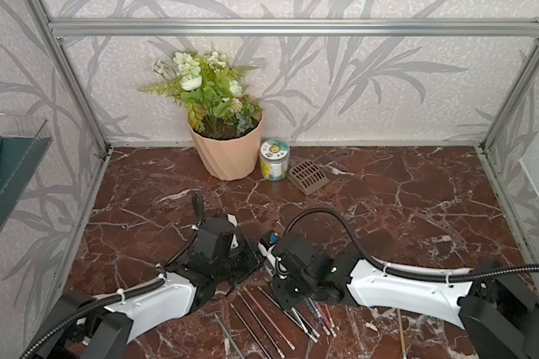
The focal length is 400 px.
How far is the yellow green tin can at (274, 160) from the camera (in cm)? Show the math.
Actual size ≈ 11.5 cm
Edge pixels: (274, 140), (274, 181)
Size in the image = 181 - 140 = 41 px
Depth = focal length · actual size / size in the image = 400 · 11.5 / 41 = 112.2 cm
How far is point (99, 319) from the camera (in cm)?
48.7
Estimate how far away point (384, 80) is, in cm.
110.6
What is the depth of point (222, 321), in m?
0.887
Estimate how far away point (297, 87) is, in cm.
112.3
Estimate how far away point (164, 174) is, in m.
1.163
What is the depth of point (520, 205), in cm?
112.8
